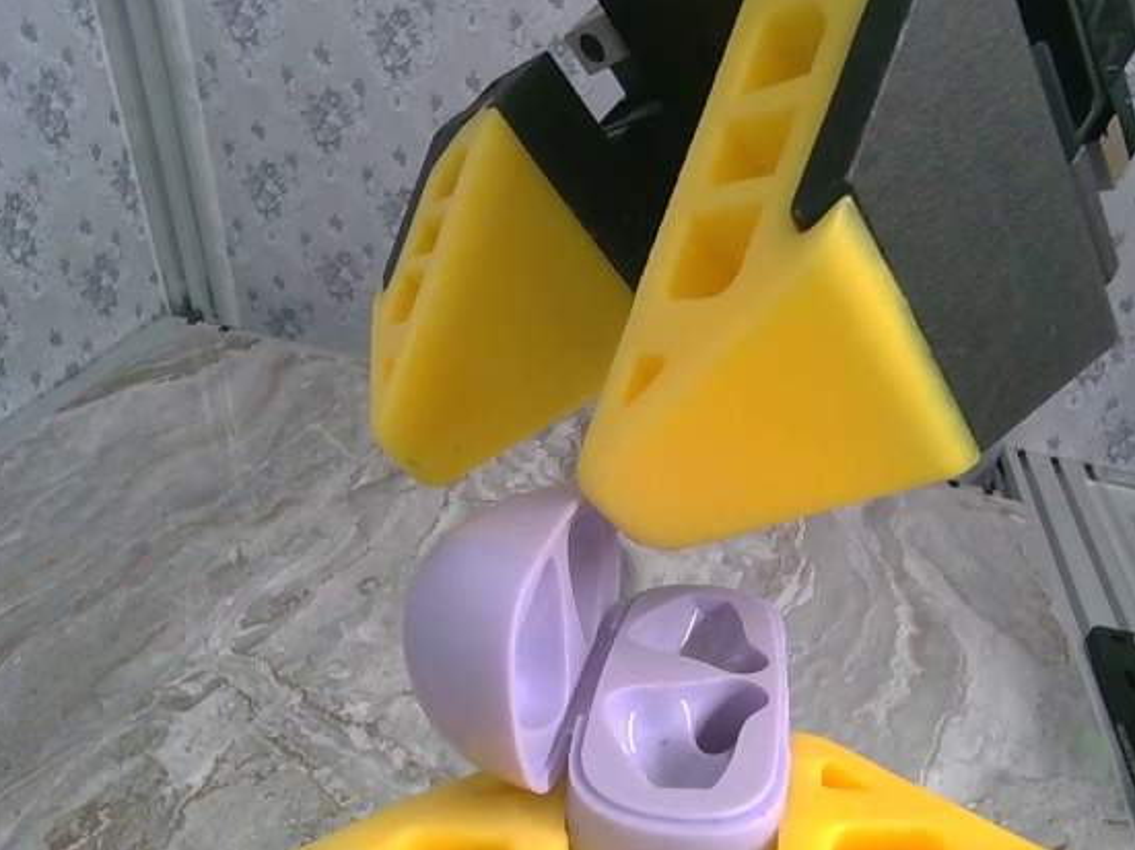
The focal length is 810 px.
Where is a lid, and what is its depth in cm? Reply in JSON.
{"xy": [511, 597], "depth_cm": 6.8}
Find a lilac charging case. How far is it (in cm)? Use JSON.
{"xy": [654, 694], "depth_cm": 7.9}
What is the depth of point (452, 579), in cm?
7.2
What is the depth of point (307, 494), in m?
0.53
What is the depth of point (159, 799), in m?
0.35
